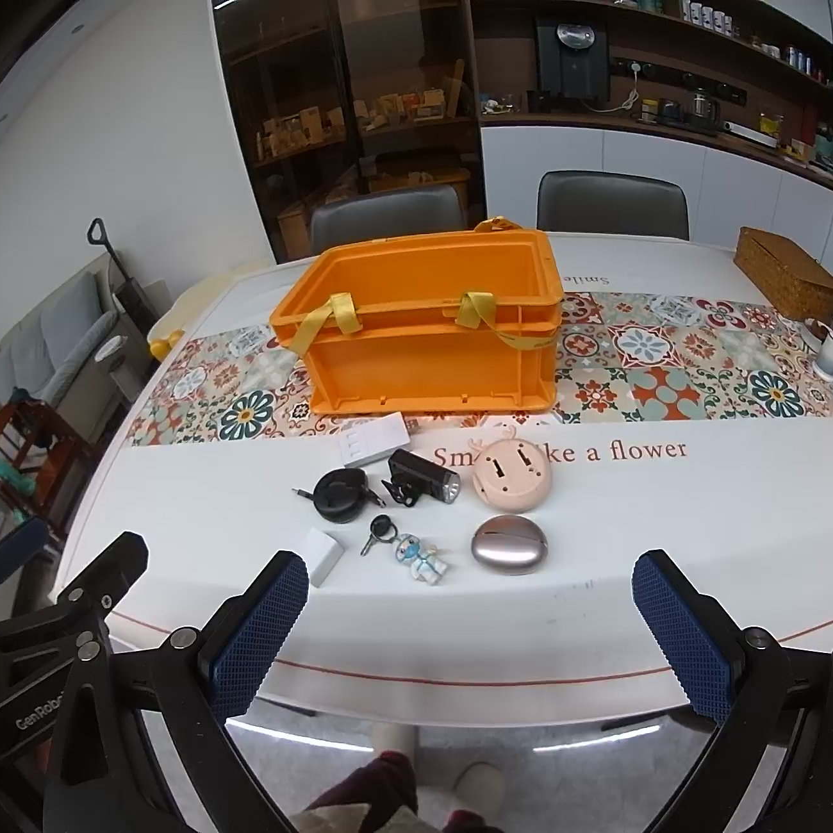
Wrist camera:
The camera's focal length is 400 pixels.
With the gripper opened to 32 millimeters, will the smooth metal pebble fit between the fingers? Write 1 for yes and 0 for no. -> 0
Give a pixel on a bike light, and its distance along the optical axis in millimeters. -> [422, 483], 367 millimeters
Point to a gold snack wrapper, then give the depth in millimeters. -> I don't see the gold snack wrapper anywhere in the frame.
Where in the image do you see a pink round case, and how far from the camera (in millimeters)? -> [512, 474], 351 millimeters
